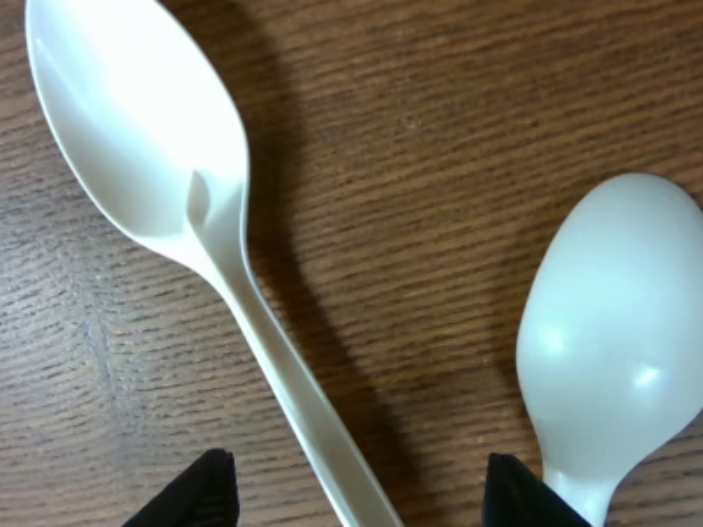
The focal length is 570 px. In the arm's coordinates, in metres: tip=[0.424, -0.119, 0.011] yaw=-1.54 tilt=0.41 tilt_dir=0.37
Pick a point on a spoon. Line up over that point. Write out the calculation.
Spoon: at (624, 318)
Where the gripper would land: (370, 448)
Error right in the image ≈ 0.044 m
Error up in the image ≈ 0.027 m
Image right, in the arm's axes = (cos(yaw), sin(yaw)) = (cos(-1.54), sin(-1.54)) = (0.031, -1.000)
Image up, in the arm's axes = (-sin(yaw), cos(yaw)) = (1.000, 0.031)
Move = error right × image right + error up × image up = 0.044 × (0.031, -1.000) + 0.027 × (1.000, 0.031) = (0.028, -0.043) m
Target = tip + move = (0.424, -0.119) + (0.028, -0.043) = (0.452, -0.162) m
Length of the move = √(0.028² + (-0.043)²) = 0.051 m
Lined up before moving (within 0.02 m)? 0.051 ≥ 0.02, so no
